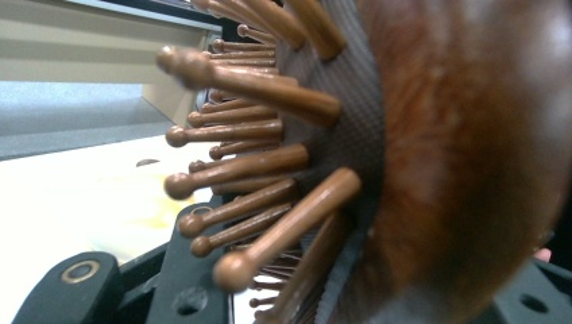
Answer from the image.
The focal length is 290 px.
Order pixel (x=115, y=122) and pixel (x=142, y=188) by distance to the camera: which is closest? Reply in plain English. Pixel (x=142, y=188) is closer.
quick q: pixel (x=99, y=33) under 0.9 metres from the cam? nope
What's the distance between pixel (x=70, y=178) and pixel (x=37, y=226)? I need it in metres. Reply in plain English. Around 0.09 metres, point to point.
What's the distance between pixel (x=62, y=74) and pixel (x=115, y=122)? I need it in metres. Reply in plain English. About 0.51 metres.
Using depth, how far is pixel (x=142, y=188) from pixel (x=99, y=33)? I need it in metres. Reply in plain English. Somewhere around 1.27 metres.
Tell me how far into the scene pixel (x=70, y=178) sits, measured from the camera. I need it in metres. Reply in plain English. 0.38 metres from the camera.
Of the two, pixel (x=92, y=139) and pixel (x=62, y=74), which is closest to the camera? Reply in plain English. It's pixel (x=62, y=74).
